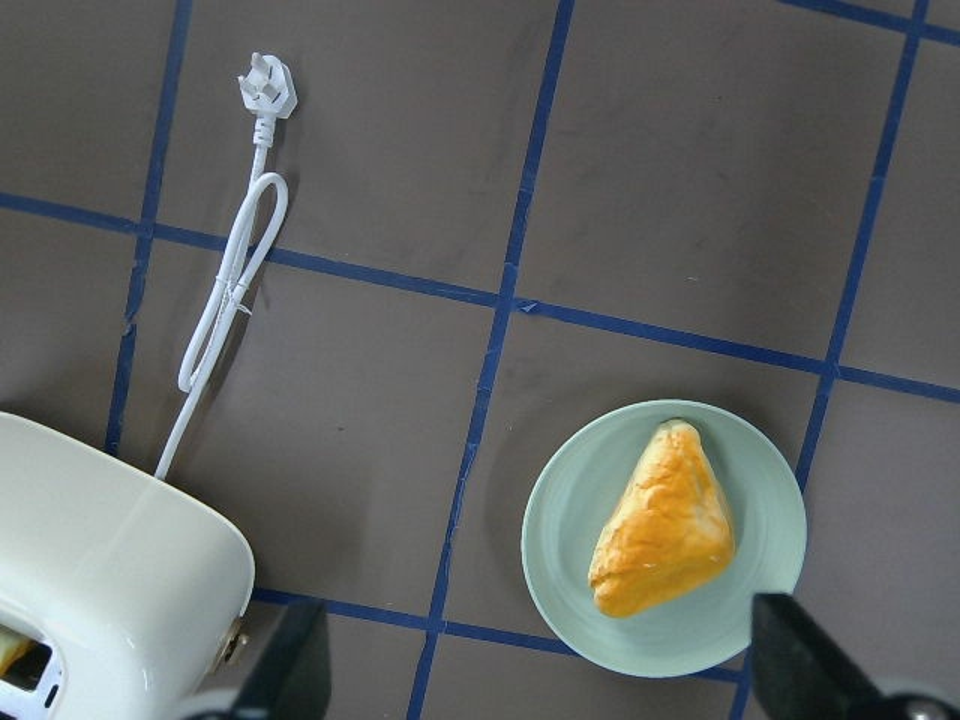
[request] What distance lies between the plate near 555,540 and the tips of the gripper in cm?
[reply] 33.9
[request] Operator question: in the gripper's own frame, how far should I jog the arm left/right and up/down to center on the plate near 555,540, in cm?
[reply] right by 3.8, down by 9.9
